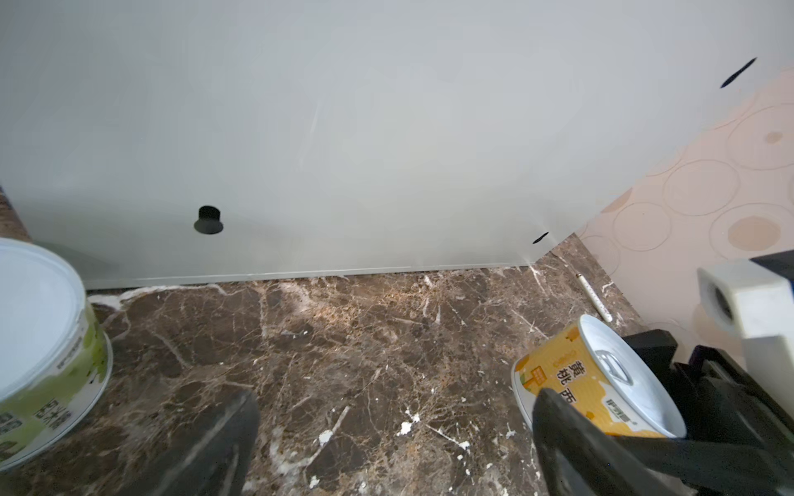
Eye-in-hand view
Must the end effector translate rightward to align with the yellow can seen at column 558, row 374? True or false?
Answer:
true
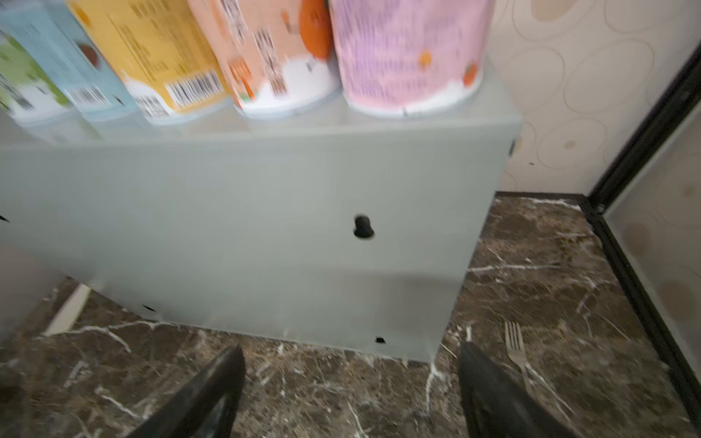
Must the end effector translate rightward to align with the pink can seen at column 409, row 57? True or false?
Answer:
true
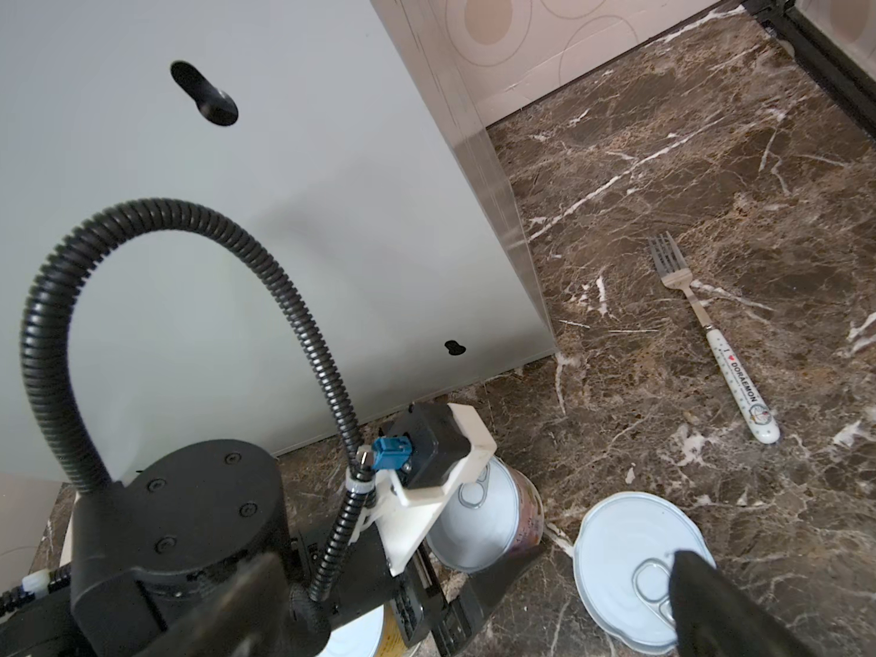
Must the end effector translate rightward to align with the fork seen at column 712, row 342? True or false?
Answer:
true
